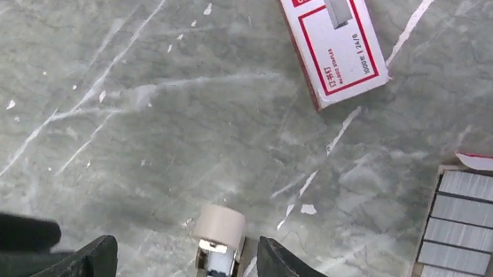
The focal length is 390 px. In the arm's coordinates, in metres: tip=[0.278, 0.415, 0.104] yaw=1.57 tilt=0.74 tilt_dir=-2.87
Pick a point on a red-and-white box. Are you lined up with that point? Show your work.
Red-and-white box: pixel (339, 52)
Going straight down, the gripper lands at: (200, 230)
Gap right in the image ≈ 0.058 m
Gap up in the image ≈ 0.083 m
Image right, in the arm's axes = (cos(yaw), sin(yaw)) = (cos(1.57), sin(1.57)) = (0.001, 1.000)
Image up, in the arm's axes = (-sin(yaw), cos(yaw)) = (-1.000, 0.001)
Move = gap right × image right + gap up × image up = 0.058 × (0.001, 1.000) + 0.083 × (-1.000, 0.001) = (-0.083, 0.058) m
Target = tip + move = (0.278, 0.415) + (-0.083, 0.058) = (0.195, 0.473) m
Length of the move = √((-0.083)² + 0.058²) = 0.101 m
Lined up (within 0.02 m)? 0.101 ≥ 0.02, so no
